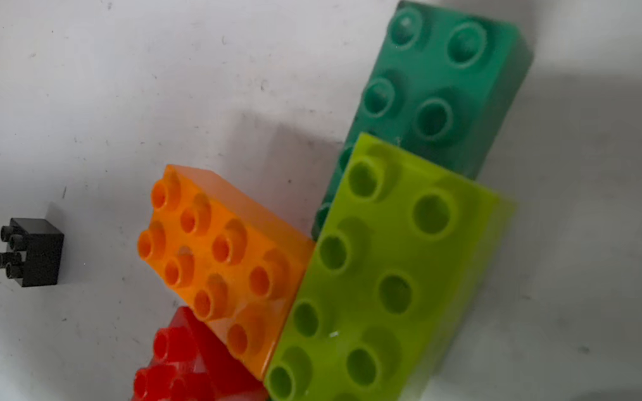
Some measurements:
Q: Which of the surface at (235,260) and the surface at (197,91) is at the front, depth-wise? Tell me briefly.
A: The surface at (235,260) is in front.
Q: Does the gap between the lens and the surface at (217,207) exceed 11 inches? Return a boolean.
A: false
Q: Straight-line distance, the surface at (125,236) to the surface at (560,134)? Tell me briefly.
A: Roughly 7.7 inches in a straight line.
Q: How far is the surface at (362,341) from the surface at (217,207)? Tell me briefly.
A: approx 2.2 inches
